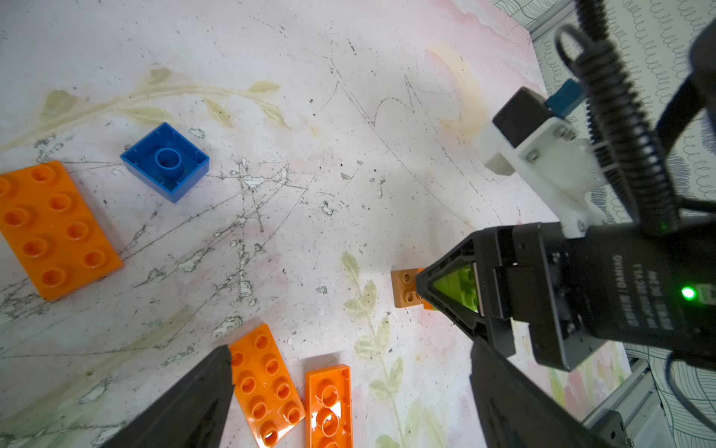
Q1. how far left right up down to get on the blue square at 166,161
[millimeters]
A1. left by 116; up by 47

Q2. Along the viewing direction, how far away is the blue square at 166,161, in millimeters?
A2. 157

